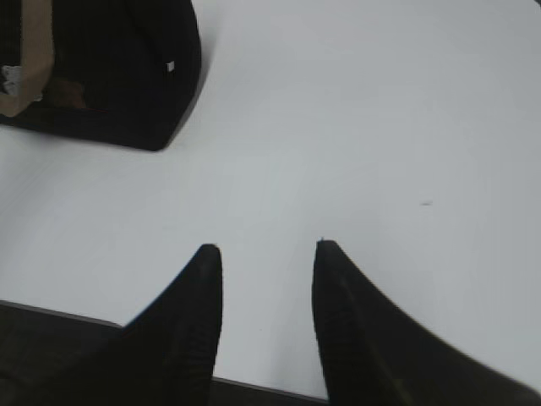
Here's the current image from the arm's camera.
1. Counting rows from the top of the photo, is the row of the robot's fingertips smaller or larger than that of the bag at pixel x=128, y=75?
Larger.
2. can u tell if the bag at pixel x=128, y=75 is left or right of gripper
Left.
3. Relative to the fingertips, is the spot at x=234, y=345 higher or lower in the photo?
Lower.
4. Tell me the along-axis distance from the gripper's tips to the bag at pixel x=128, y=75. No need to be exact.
~28 cm.
